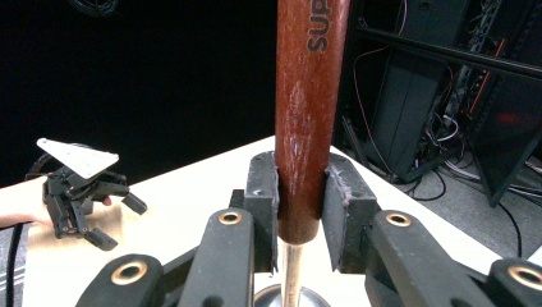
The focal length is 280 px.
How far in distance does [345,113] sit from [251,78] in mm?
583

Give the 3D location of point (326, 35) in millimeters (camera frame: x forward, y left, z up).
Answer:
(70, -14, 30)

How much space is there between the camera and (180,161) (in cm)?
131.3

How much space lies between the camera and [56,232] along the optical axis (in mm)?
356

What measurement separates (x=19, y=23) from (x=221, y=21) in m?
0.625

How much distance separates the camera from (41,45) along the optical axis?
2.786 ft

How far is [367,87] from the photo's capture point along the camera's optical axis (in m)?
1.431

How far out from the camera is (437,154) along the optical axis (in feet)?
5.156

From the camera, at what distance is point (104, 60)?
95.4 cm

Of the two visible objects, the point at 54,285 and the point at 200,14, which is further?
the point at 200,14

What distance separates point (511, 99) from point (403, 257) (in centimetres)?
167.4

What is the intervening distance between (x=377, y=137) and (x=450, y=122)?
0.411 m

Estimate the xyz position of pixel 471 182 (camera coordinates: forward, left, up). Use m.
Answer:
(1.561, -1.133, -0.163)

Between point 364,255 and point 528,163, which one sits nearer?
point 364,255

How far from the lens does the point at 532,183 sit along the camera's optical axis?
1535 mm

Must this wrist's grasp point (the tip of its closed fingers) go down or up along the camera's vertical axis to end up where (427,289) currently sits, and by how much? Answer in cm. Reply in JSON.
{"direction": "down", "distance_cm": 1.7}

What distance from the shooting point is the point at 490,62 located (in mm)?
869

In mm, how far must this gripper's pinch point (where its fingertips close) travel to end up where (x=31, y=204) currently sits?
433

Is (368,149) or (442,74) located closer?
(442,74)

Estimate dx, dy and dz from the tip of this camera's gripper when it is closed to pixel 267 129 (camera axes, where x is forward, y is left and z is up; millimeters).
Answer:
(1398, 25, 135)

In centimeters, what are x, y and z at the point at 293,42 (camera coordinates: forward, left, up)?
(7.1, -0.6, 2.8)

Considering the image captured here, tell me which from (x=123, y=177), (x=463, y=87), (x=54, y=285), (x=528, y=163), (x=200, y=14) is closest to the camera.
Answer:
(x=54, y=285)

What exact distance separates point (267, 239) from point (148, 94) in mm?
1150

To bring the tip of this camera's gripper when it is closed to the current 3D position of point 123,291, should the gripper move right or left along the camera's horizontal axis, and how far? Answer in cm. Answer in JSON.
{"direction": "left", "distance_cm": 3.6}

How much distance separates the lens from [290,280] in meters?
0.125

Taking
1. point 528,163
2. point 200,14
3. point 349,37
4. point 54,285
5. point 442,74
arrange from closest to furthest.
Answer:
point 54,285 → point 200,14 → point 442,74 → point 349,37 → point 528,163

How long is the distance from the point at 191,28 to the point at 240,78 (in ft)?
1.005
